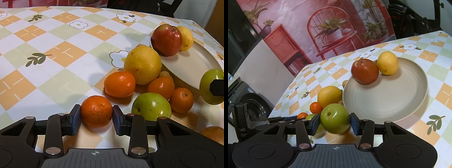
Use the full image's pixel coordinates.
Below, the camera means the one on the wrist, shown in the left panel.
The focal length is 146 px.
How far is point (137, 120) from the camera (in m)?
0.096
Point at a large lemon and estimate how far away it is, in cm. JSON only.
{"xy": [142, 64], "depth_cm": 18.2}
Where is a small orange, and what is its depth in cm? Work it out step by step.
Location: (96, 110)
Edge pixels: (96, 95), (96, 127)
Apparent size = 127 - 95 = 32 px
Real size ~ 3.3 cm
Distance = focal length * real size / apparent size = 146 * 3.3 / 32 = 15.1 cm
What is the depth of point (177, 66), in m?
0.256
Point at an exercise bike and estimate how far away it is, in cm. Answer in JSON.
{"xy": [149, 0], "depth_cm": 108.0}
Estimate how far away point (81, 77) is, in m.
0.212
